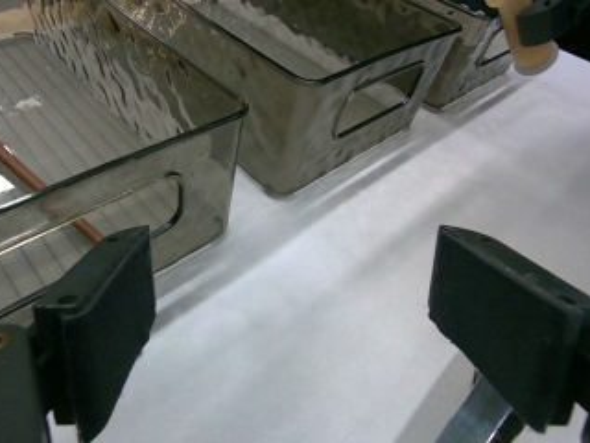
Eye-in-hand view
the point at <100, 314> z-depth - 0.065 metres
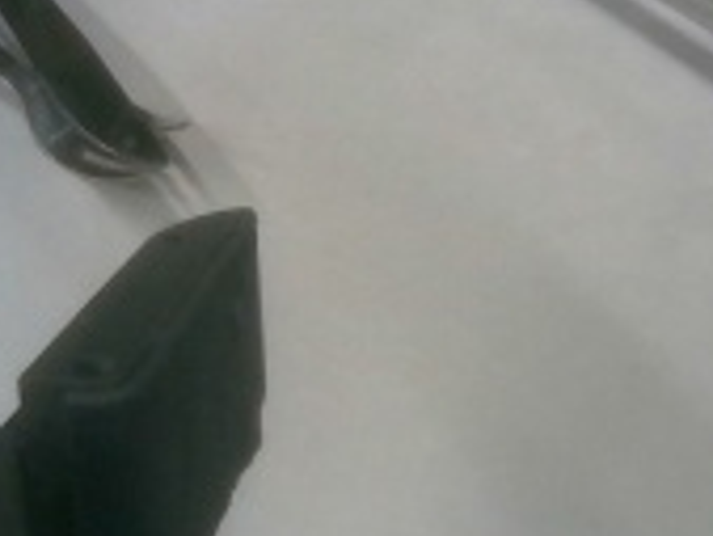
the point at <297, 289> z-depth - 0.207 metres
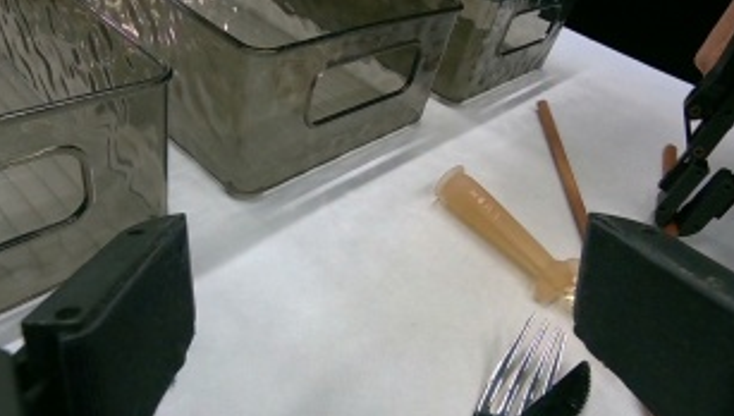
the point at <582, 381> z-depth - 0.199 metres
